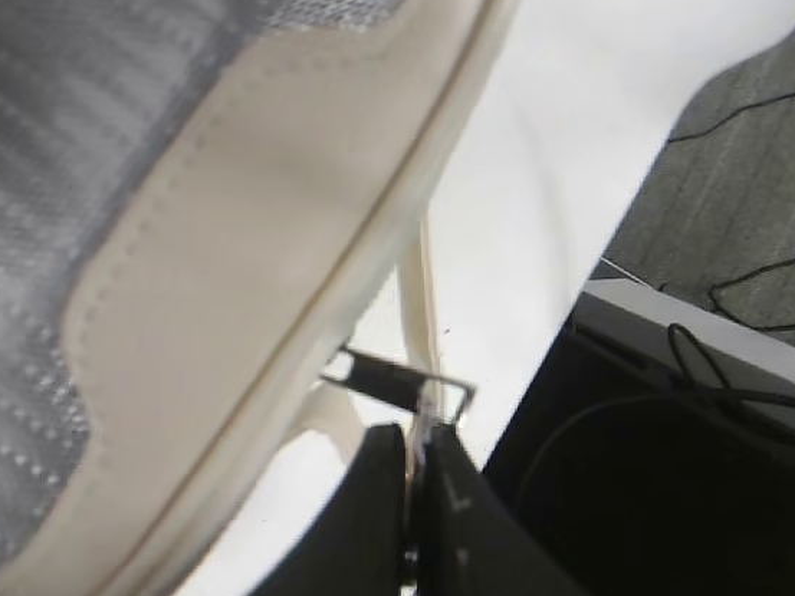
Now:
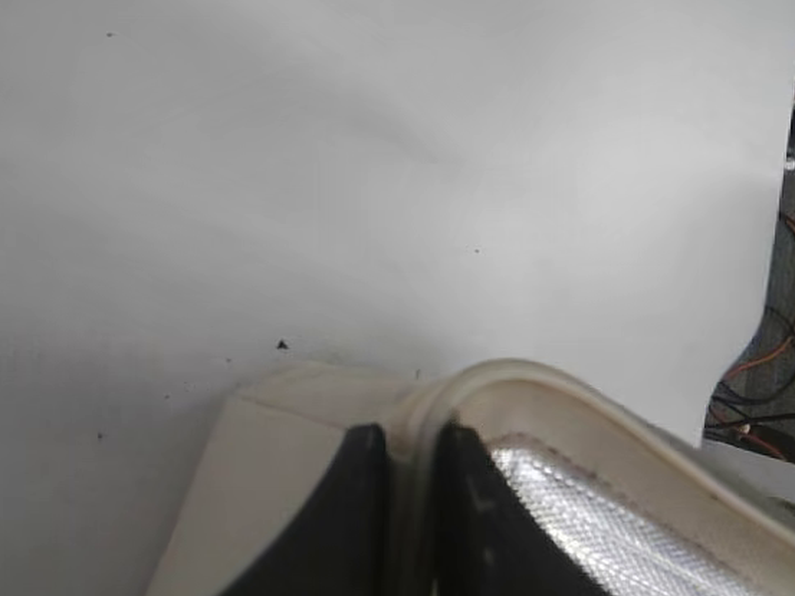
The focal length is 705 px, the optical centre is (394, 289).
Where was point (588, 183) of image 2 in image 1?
out of view
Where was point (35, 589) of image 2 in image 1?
out of view
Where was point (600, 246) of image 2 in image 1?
out of view
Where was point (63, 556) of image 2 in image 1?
out of view
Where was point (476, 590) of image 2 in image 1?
on the gripper
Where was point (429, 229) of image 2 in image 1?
out of view
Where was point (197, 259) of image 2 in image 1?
out of view
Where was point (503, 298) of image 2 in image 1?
out of view
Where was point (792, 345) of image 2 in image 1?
out of view
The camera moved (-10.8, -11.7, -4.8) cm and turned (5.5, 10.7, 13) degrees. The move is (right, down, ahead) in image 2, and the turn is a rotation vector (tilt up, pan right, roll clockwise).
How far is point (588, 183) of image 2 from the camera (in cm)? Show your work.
Same point in image 1: out of view, so can't triangulate
Depth ≈ 32.5 cm
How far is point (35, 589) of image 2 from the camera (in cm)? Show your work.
Same point in image 1: out of view, so can't triangulate
Depth ≈ 23.1 cm
